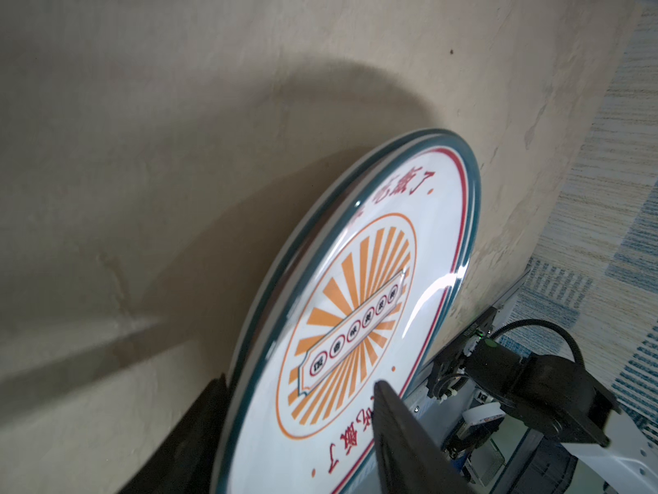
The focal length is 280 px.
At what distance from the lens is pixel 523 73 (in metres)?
0.231

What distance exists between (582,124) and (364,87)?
0.514 metres

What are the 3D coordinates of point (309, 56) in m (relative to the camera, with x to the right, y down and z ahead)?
(-0.007, -0.061, 0.092)

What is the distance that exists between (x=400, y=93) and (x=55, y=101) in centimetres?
13.0

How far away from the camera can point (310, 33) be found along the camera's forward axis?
0.295ft

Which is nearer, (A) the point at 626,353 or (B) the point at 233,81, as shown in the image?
(B) the point at 233,81

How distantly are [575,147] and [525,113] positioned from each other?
0.310m

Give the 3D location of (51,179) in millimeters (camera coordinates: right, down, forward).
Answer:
(-66, -15, 59)

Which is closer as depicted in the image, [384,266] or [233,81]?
[233,81]

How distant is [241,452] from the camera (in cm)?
7.6

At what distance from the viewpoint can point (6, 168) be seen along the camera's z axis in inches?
2.11

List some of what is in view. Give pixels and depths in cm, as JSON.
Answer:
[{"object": "orange sunburst", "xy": [347, 299], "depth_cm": 13.4}]

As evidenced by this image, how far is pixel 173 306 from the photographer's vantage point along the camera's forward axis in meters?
0.093

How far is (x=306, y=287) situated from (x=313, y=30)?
0.079m

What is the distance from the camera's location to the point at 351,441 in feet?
0.614

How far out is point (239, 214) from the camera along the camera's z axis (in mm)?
97

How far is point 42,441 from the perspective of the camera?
0.262ft
